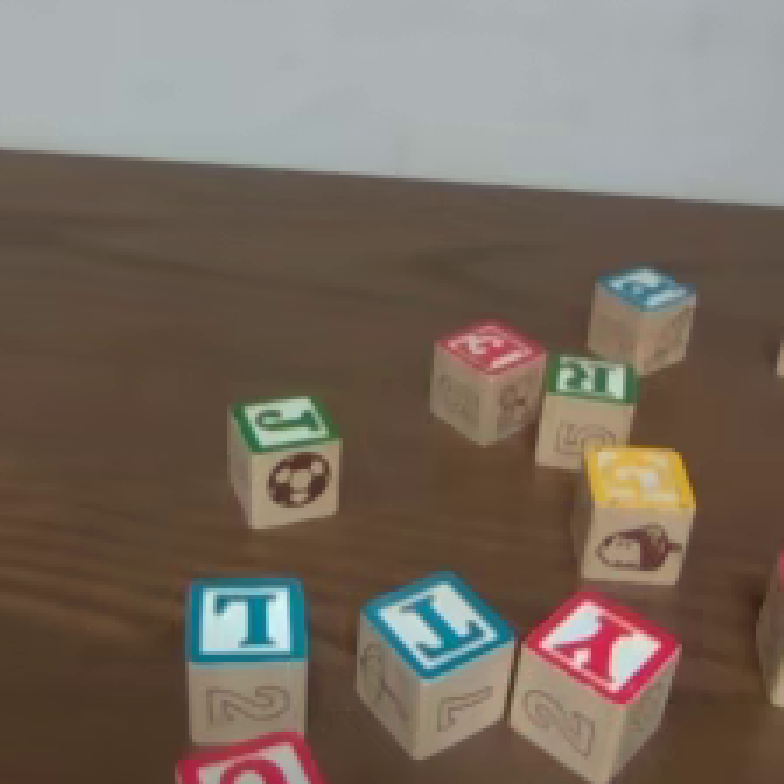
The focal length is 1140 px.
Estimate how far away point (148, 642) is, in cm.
32.7
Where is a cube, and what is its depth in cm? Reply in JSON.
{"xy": [435, 652], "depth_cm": 28.4}
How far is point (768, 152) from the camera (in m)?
0.58
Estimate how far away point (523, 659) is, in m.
0.29
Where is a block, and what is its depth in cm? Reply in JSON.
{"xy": [600, 663], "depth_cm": 28.3}
